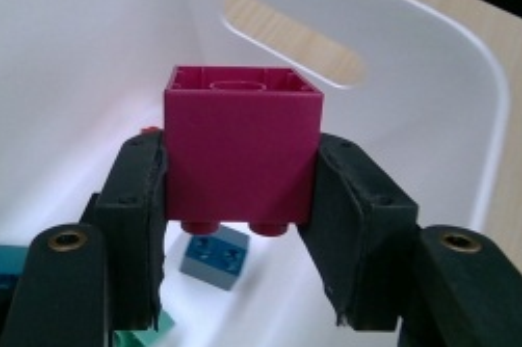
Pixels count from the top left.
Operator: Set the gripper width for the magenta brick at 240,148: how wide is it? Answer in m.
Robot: 0.028 m.
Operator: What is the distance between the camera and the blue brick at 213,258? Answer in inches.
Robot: 9.4 in.
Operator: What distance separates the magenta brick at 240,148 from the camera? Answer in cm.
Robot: 8.4 cm.
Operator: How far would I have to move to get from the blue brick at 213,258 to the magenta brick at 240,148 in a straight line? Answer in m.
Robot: 0.165 m.
